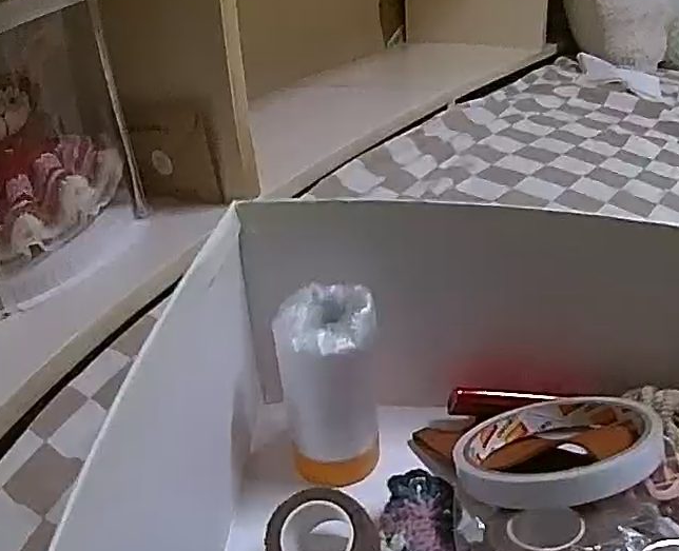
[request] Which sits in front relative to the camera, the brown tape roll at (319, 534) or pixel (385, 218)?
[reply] brown tape roll at (319, 534)
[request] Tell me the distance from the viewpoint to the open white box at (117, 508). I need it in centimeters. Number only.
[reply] 16.9
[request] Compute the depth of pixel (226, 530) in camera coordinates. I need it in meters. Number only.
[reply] 0.262
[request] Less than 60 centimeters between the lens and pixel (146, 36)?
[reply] yep
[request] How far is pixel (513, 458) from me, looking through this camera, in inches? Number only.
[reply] 10.0
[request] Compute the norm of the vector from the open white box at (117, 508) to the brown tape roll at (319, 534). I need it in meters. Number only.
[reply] 0.094
